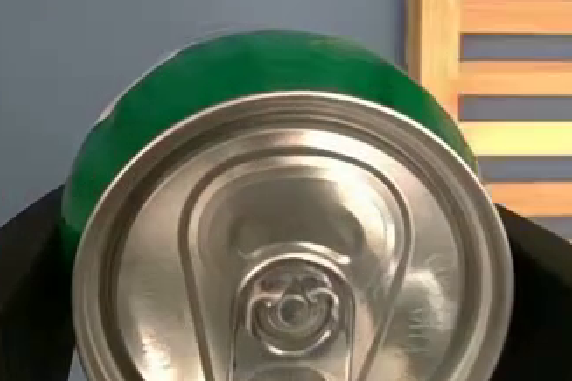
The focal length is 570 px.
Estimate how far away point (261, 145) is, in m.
0.071
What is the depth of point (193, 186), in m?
0.071
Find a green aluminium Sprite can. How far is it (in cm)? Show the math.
Position in the image: (286, 235)
Endpoints: (63, 228), (501, 228)
Size in pixels = 501 - 63 = 438 px
Real size ~ 5.6 cm
Depth = focal length * real size / size in pixels = 570 * 5.6 / 438 = 7.3 cm
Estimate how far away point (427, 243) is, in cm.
7.3
